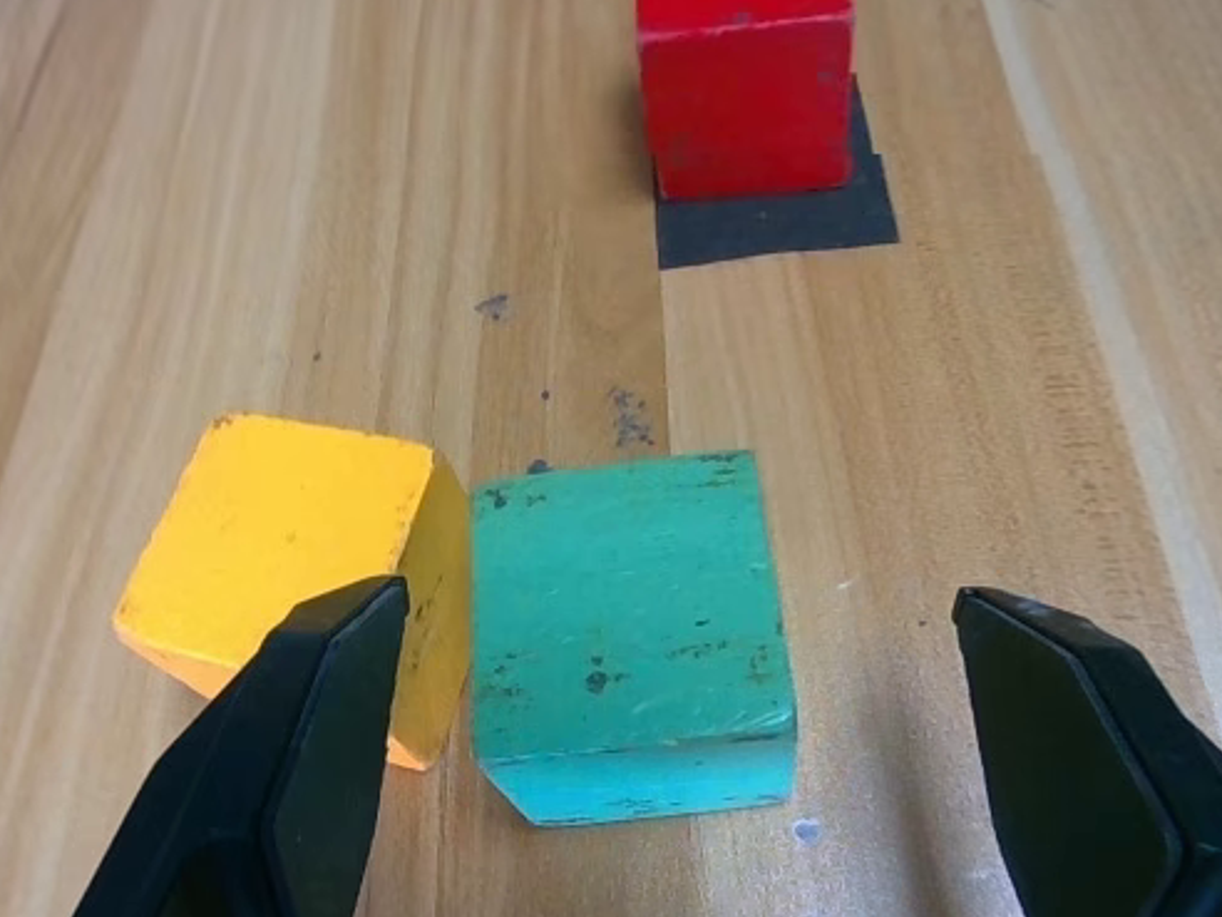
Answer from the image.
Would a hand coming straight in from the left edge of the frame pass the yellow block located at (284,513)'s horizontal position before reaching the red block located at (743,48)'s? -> yes
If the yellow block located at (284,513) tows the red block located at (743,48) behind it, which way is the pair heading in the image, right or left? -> left
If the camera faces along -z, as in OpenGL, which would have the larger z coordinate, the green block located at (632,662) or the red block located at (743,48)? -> the green block
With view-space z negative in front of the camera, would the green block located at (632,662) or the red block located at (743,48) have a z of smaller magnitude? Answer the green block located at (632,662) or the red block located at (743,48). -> the green block
